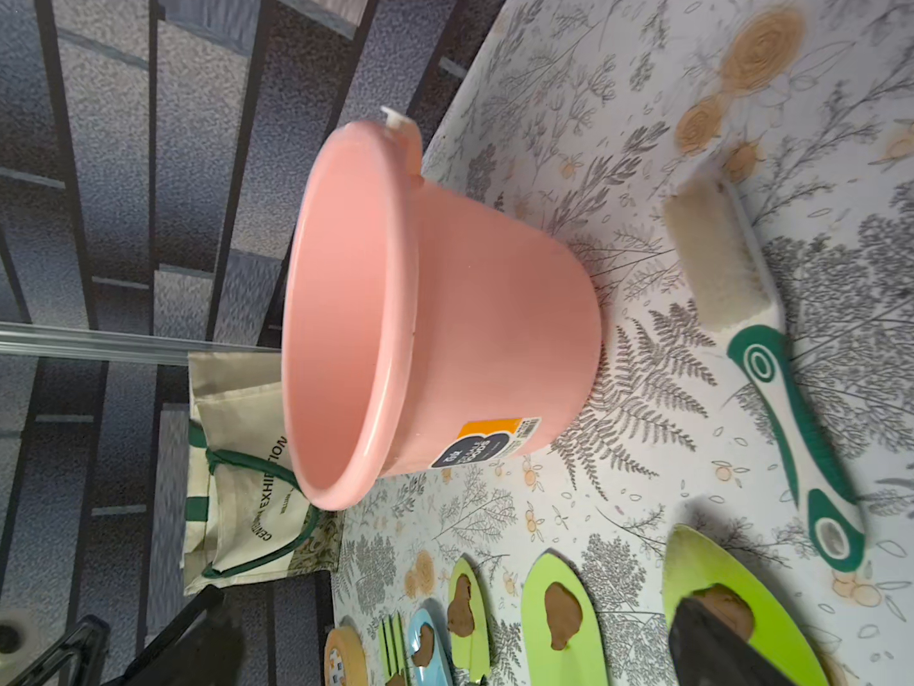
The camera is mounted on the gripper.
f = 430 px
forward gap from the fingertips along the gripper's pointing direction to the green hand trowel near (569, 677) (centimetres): 13
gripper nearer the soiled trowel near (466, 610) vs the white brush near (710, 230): white brush
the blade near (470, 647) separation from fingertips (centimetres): 37
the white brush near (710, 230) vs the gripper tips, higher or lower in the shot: higher
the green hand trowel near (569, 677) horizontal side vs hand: right
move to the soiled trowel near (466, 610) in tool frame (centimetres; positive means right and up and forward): [1, -28, 22]
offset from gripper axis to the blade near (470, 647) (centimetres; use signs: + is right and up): [1, -31]
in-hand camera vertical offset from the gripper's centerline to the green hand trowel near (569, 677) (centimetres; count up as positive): -23
